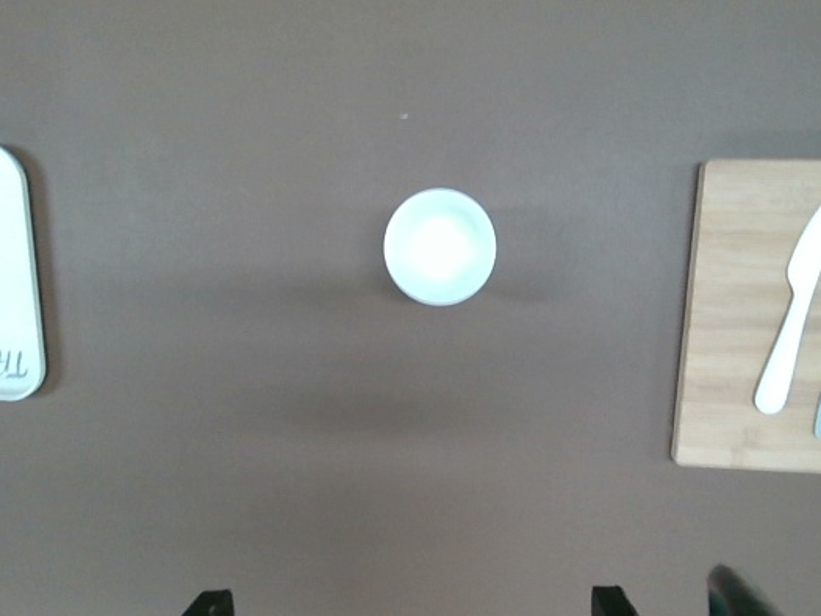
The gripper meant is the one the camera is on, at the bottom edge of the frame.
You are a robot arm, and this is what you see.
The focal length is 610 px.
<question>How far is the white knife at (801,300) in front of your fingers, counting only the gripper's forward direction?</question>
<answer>30 centimetres.</answer>
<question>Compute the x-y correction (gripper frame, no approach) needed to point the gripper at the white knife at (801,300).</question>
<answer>28 centimetres to the right; 8 centimetres up.</answer>
